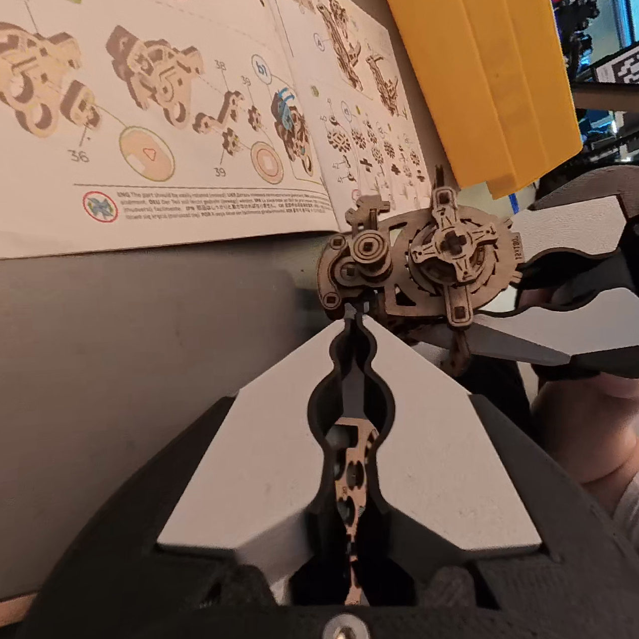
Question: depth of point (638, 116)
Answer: About 133.4 cm.

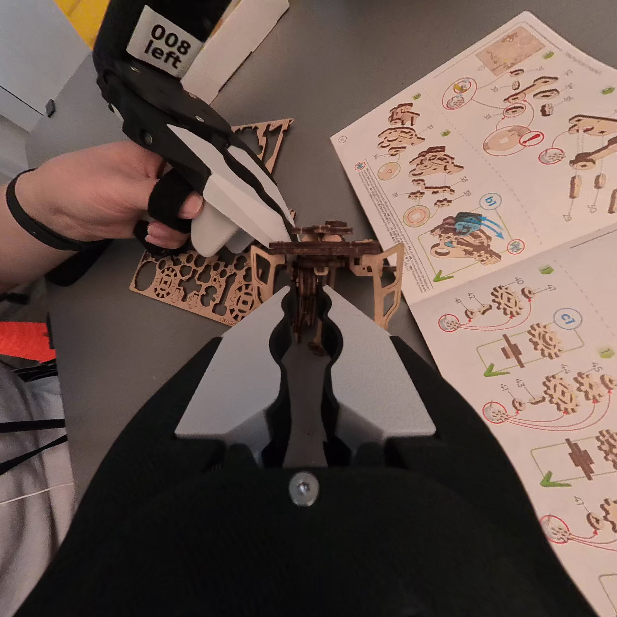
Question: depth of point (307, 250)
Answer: About 12.5 cm.

